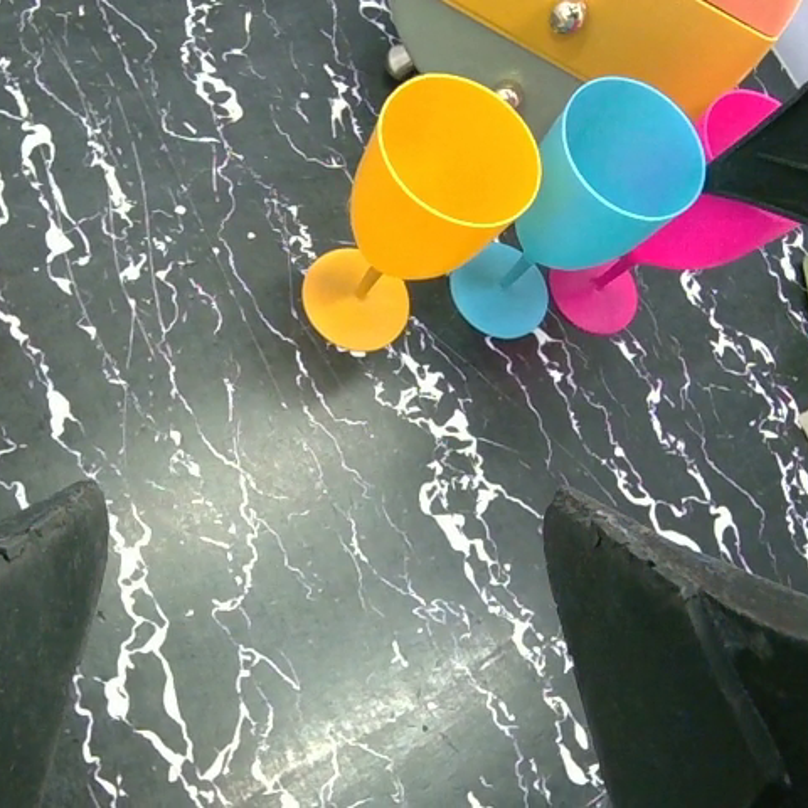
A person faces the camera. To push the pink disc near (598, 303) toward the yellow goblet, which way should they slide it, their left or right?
right
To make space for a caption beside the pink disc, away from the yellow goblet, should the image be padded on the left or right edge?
right
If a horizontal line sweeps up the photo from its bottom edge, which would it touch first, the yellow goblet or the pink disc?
the pink disc
